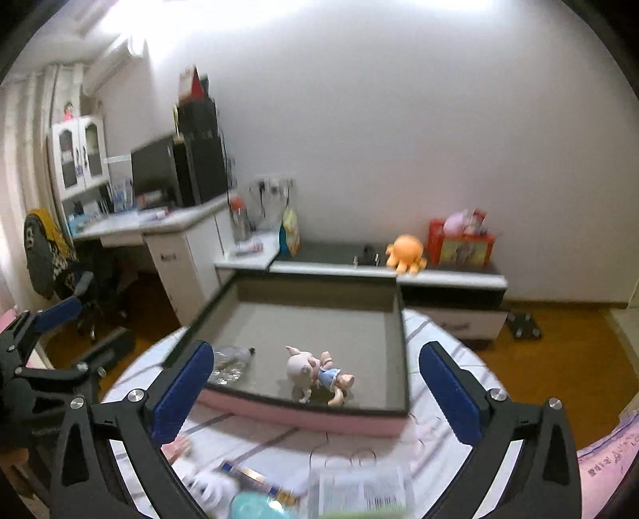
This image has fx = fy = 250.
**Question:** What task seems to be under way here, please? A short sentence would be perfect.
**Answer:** It seems that small items are being sorted into or out of an open box with a gripper.

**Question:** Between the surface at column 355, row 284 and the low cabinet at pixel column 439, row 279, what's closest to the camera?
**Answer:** the surface at column 355, row 284

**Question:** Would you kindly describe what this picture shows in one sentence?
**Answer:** A gripper with blue-padded jaws is held over a cloth-covered table with an open pink-sided box containing small toys, while a desk, a computer monitor and low white furniture stand along the wall behind.

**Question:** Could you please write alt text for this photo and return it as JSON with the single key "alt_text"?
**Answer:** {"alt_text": "Wide-angle view past dark gripper jaws with blue pads, showing an open box with small toys on a round table in a room with a desk and chair."}

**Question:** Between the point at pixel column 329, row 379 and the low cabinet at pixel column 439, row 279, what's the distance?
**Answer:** 0.912 m

